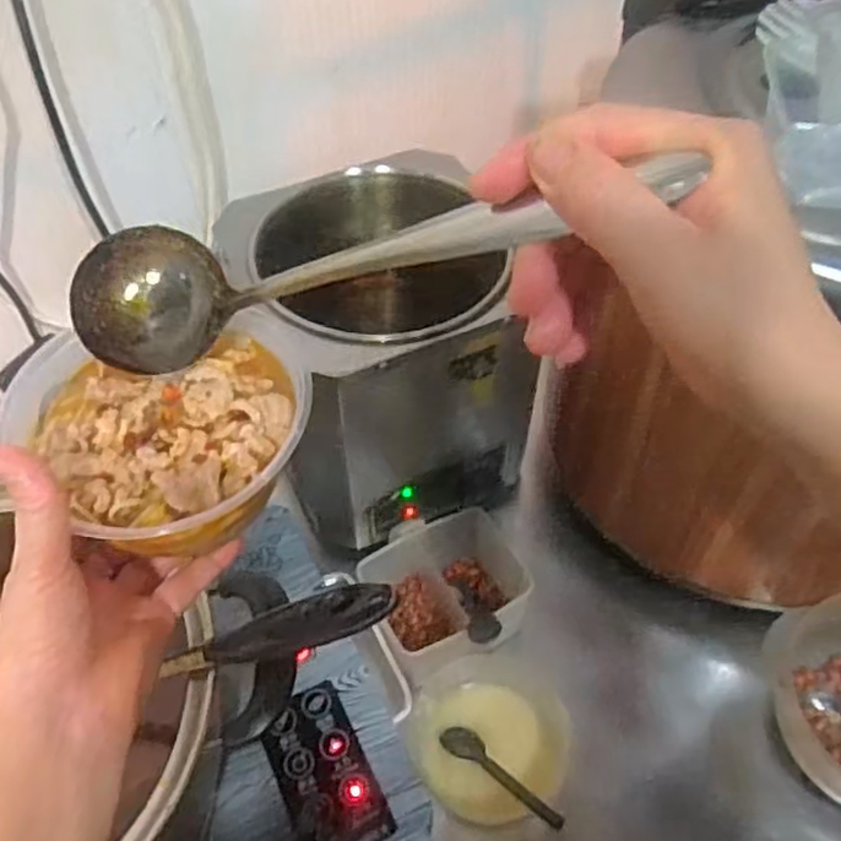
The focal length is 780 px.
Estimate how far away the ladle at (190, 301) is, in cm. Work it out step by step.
Edge pixels: (72, 282), (686, 197)
Real size parallel to the image plane ~ 24.0 cm
Size in the image = sqrt((686 - 72)**2 + (282 - 197)**2) = 620 px
Depth = focal length * real size / size in the image = 780 * 24.0 / 620 = 30.2 cm
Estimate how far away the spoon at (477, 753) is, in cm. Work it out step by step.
Edge pixels: (442, 732), (564, 821)
Real size parallel to the image plane ~ 10.4 cm
Size in the image = sqrt((564 - 442)**2 + (821 - 732)**2) = 151 px
Depth = focal length * real size / size in the image = 780 * 10.4 / 151 = 53.7 cm
